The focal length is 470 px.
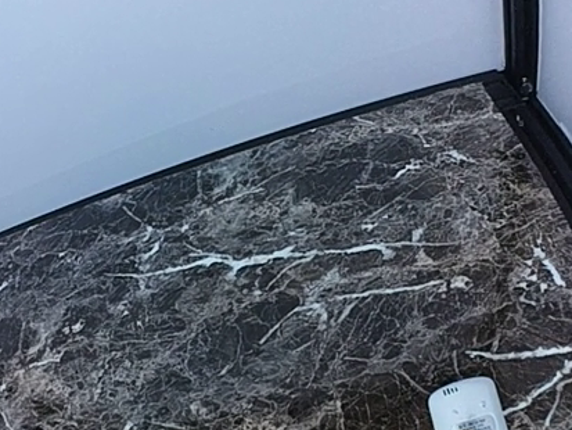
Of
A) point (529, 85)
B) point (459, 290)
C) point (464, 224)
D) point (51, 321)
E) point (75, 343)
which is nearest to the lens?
point (459, 290)

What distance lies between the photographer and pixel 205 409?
333 millimetres

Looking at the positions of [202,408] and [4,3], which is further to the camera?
[4,3]

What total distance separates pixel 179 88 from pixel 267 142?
4.33 inches

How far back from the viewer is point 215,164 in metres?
0.504

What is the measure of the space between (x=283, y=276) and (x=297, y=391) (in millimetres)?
100

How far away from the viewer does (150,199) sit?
1.647 feet

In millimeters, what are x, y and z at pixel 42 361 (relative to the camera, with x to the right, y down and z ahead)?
(-238, 143, 406)

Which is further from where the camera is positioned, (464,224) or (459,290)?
(464,224)

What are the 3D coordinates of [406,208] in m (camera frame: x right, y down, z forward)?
(0.102, -0.006, 0.395)

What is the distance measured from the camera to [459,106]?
17.75 inches

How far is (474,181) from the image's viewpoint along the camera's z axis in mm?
390

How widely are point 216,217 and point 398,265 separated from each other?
0.184m

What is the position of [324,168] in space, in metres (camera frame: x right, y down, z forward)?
(0.037, -0.044, 0.452)

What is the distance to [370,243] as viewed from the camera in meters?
0.384

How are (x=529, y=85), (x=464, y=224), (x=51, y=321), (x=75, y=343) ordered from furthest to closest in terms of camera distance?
(x=529, y=85) > (x=51, y=321) > (x=75, y=343) > (x=464, y=224)

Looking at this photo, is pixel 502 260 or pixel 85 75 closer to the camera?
pixel 502 260

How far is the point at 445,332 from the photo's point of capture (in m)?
0.317

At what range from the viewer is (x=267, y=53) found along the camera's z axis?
1.509 feet

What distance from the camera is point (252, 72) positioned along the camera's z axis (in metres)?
0.474

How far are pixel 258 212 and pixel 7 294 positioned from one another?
316 mm

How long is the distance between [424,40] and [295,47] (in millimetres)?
137

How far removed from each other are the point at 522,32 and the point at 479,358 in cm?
34.0
